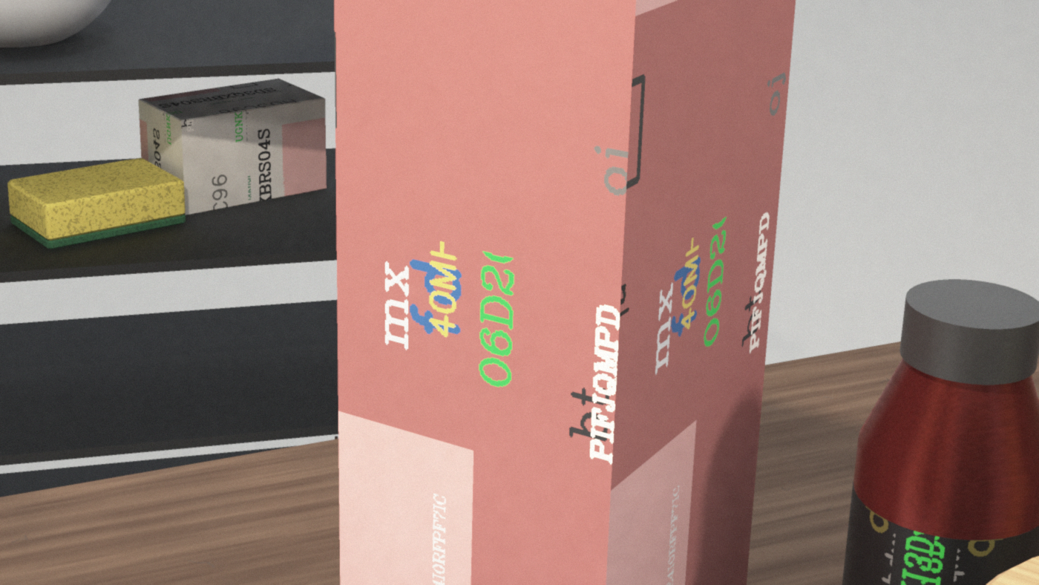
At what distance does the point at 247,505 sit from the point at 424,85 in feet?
0.720

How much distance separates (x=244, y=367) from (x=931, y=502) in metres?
1.065

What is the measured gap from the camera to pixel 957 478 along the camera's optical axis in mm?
386

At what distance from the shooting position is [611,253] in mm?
348

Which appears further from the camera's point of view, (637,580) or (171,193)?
(171,193)

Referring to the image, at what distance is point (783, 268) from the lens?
286.9 centimetres

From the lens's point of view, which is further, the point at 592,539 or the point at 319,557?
the point at 319,557

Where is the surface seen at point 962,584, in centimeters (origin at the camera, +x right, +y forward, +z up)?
(9.8, 39.4, -6.5)

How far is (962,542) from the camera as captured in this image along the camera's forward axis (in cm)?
39.0

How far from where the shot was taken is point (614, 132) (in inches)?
13.37

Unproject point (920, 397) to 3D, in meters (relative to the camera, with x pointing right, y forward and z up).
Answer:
(0.088, 0.391, -0.023)

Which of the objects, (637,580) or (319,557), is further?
(319,557)

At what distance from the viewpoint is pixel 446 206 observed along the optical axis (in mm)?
365

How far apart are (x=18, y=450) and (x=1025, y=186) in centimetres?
245.2

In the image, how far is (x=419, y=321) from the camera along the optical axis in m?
0.378

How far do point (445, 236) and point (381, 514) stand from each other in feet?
0.235

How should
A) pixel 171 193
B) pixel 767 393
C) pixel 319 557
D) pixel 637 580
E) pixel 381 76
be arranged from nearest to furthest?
1. pixel 381 76
2. pixel 637 580
3. pixel 319 557
4. pixel 767 393
5. pixel 171 193

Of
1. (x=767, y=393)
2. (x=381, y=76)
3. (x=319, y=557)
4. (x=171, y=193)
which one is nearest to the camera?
(x=381, y=76)

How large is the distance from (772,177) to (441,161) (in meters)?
0.087

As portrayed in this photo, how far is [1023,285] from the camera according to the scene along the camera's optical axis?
2826 millimetres

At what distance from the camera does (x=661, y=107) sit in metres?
0.348

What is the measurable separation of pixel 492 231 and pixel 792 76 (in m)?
3.777

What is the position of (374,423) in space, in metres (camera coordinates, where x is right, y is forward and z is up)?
(-0.032, 0.393, -0.029)
